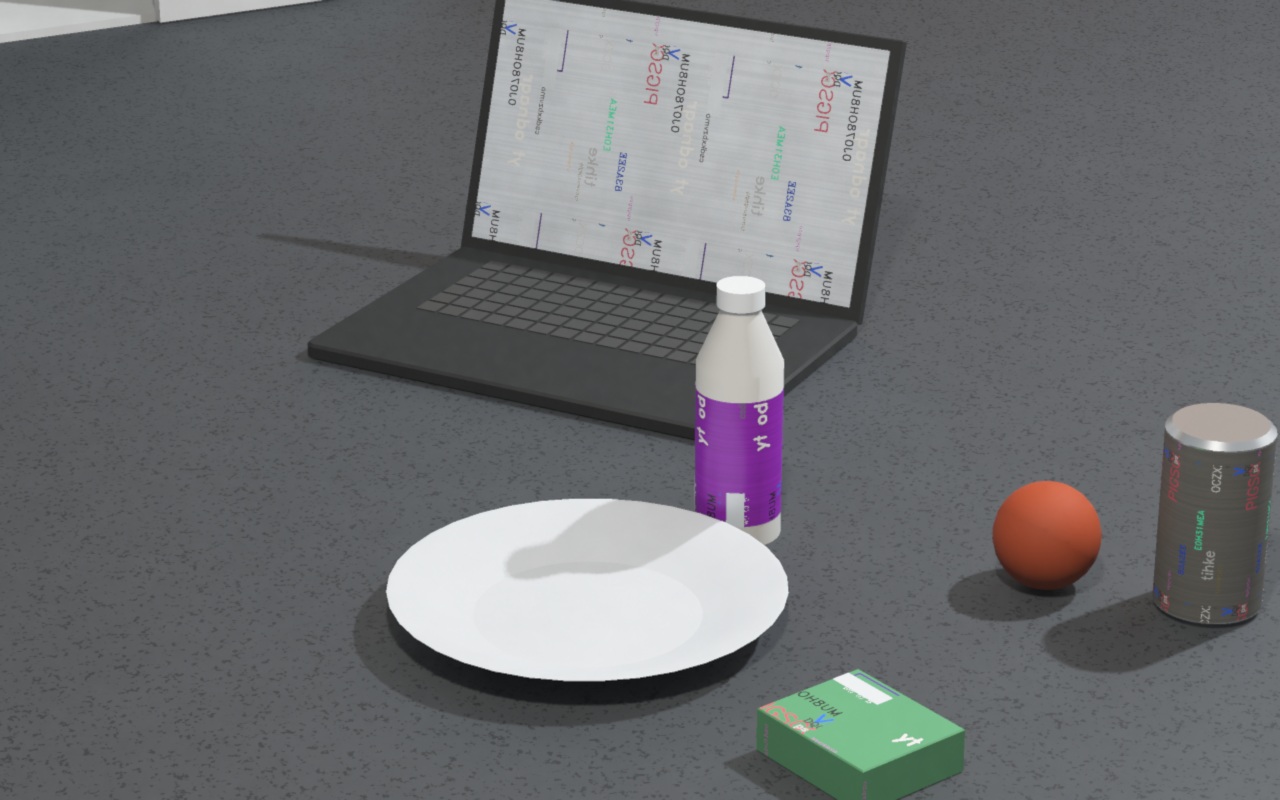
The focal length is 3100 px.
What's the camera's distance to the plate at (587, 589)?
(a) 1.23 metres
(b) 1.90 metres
b

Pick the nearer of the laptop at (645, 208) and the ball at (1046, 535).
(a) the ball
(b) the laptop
a

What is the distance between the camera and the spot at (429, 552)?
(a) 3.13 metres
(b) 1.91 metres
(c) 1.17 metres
b

